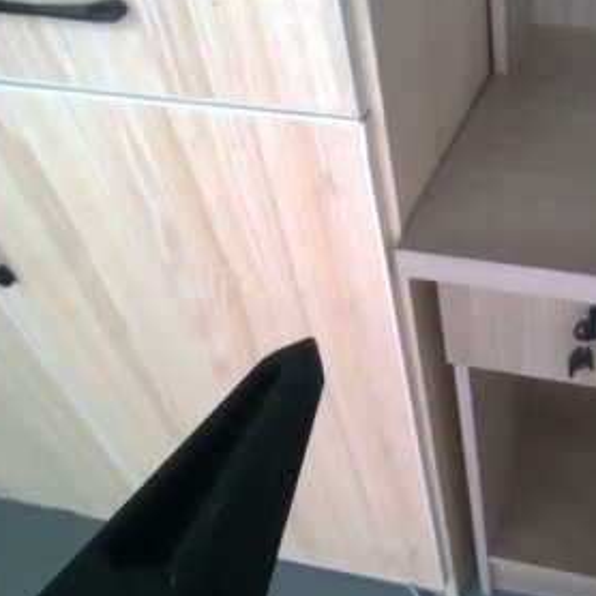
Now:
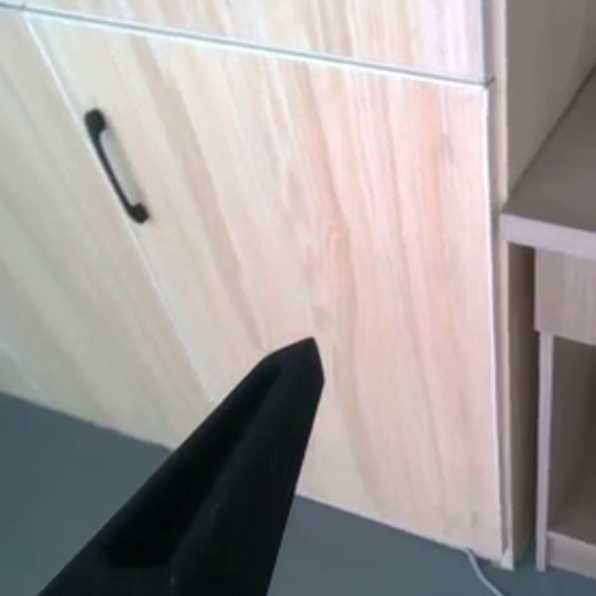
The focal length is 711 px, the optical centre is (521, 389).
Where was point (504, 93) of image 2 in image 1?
[383, 125]
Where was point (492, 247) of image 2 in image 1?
[391, 284]
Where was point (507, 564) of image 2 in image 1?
[451, 595]
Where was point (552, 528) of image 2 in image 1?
[492, 554]
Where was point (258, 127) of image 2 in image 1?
[122, 178]
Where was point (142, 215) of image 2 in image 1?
[7, 278]
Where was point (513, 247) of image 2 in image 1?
[414, 283]
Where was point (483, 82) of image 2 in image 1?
[358, 116]
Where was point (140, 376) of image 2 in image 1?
[34, 444]
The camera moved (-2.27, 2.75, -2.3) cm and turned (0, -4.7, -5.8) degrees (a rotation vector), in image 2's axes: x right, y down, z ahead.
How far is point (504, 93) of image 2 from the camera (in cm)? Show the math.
Match in image 1: (383, 125)
Lens distortion: small
With the camera's turn undone = (383, 125) rotated by (0, 4.7, 5.8) degrees = (470, 118)
Parallax in x = 470 - 504 = -34 px
Pixels from centre = 470 - 521 = -51 px
Depth = (focal length * move right - pixels from centre * move ahead) / parallax = (711 * (-2.27) - (-51) * (-2.3)) / (-34) = (-1613.97 - 117.3) / (-34) = -1731.27 / (-34) = 50.9 cm
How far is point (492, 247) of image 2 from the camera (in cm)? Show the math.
Match in image 1: (391, 284)
Lens distortion: small
With the camera's turn undone = (391, 284) rotated by (0, 4.7, 5.8) degrees = (462, 276)
Parallax in x = 462 - 492 = -30 px
Pixels from centre = 462 - 521 = -59 px
Depth = (focal length * move right - pixels from centre * move ahead) / parallax = (711 * (-2.27) - (-59) * (-2.3)) / (-30) = (-1613.97 - 135.7) / (-30) = -1749.67 / (-30) = 58.3 cm
